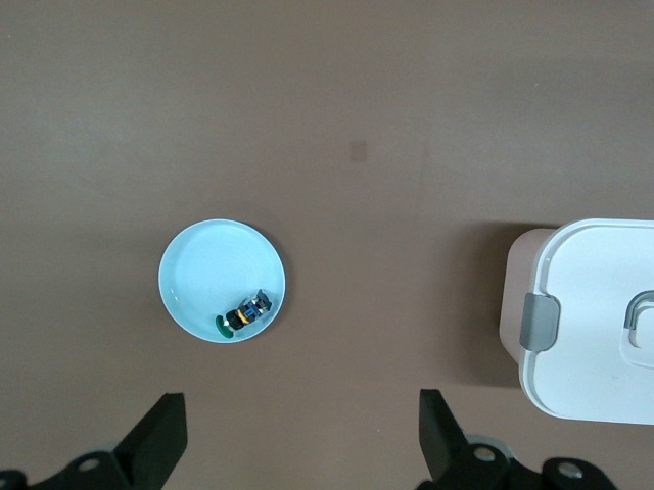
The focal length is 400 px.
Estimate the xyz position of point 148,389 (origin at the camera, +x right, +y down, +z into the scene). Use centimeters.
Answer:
(-28.5, 22.0, 61.7)

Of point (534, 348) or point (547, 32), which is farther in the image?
point (547, 32)

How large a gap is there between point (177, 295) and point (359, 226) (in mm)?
289

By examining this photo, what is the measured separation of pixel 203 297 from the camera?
1.942 feet

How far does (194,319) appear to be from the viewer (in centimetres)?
59.4

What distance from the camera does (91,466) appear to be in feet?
0.334

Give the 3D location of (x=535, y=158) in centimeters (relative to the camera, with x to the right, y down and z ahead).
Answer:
(29.4, -13.0, 56.2)

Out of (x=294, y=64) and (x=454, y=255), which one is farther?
(x=454, y=255)

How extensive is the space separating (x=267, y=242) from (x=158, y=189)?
17.6 centimetres

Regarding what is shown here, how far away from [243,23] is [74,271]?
0.437 m

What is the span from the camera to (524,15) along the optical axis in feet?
1.752

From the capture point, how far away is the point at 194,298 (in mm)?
592

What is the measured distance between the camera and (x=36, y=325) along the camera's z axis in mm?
604

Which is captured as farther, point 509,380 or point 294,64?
point 509,380

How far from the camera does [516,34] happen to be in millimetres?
537

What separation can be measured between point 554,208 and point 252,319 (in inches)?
18.21

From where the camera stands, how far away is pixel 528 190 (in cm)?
56.8

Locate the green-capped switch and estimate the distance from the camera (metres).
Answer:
(243, 313), 0.559 metres
